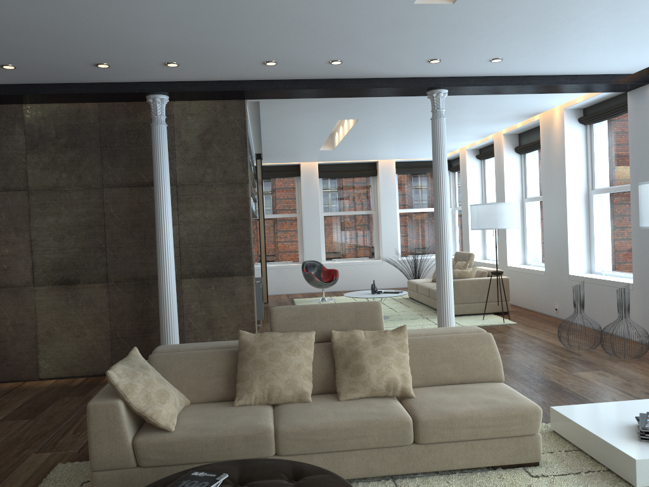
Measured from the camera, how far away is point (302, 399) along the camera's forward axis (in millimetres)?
3493

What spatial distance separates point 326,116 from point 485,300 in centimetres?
377

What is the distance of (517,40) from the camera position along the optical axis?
4.79 m

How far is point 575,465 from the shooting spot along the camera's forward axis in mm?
3300

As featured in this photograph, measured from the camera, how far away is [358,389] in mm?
3502

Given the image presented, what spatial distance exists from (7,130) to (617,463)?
6.11 metres

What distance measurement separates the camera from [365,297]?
847 cm

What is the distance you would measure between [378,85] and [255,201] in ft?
17.8

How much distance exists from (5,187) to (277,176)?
7655mm

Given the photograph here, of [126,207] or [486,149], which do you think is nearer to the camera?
[126,207]

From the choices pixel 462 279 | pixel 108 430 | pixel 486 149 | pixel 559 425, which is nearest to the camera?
pixel 108 430

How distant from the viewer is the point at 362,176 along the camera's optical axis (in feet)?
43.7

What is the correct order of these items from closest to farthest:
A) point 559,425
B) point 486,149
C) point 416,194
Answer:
1. point 559,425
2. point 486,149
3. point 416,194

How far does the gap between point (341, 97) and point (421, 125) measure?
2.47 meters

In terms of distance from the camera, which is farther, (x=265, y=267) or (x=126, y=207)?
(x=265, y=267)

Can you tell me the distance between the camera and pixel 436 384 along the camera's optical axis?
3.74m

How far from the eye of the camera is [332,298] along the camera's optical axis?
11560mm

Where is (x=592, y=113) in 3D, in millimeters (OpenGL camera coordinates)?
(3646, 1760, -7634)

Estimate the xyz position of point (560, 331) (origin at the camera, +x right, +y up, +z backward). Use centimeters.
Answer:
(263, -98, -626)

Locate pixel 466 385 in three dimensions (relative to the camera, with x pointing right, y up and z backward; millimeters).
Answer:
(935, -939, -3709)

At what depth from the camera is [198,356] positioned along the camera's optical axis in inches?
146

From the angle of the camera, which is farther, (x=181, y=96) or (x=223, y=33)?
(x=181, y=96)

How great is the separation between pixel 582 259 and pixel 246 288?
16.0ft
